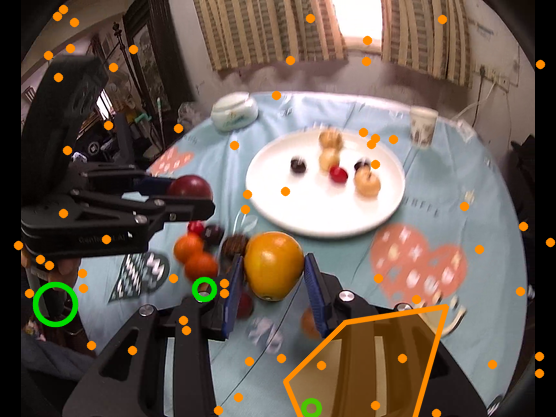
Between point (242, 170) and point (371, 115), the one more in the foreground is point (242, 170).
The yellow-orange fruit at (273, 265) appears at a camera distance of 10.4 cm.
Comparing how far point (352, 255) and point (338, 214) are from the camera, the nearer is point (352, 255).
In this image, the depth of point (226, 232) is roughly 28.7 cm.
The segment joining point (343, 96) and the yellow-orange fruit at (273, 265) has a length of 63.4 cm.
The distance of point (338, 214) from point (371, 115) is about 35.2 cm.
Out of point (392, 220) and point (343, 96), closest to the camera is point (392, 220).
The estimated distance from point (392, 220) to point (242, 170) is 28.2 cm.
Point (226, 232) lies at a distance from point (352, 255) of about 18.0 cm.
